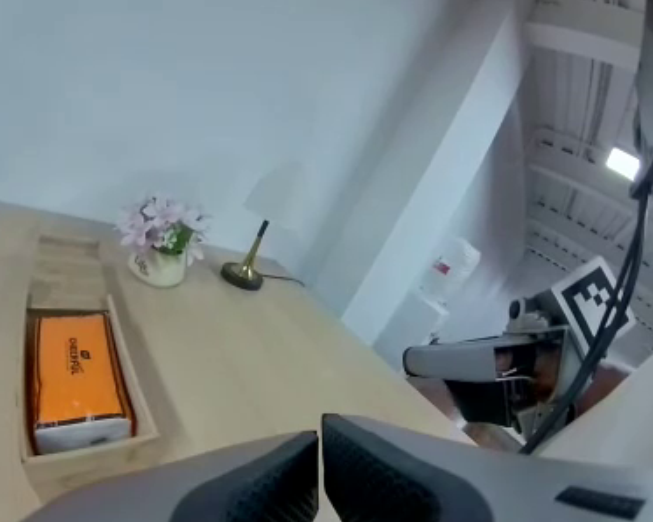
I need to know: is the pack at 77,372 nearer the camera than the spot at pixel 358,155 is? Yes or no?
Yes.
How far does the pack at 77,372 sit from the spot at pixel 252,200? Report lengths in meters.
As the crow flies, the spot at pixel 252,200 to the pack at 77,372 is 0.567 m.
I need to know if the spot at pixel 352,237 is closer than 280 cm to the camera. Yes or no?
Yes.
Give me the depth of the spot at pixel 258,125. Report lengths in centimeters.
The range from the camera to the spot at pixel 258,125 is 82.7 cm.
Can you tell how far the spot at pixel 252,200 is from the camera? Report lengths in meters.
The spot at pixel 252,200 has a depth from the camera of 0.680 m.
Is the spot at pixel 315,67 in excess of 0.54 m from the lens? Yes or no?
Yes.
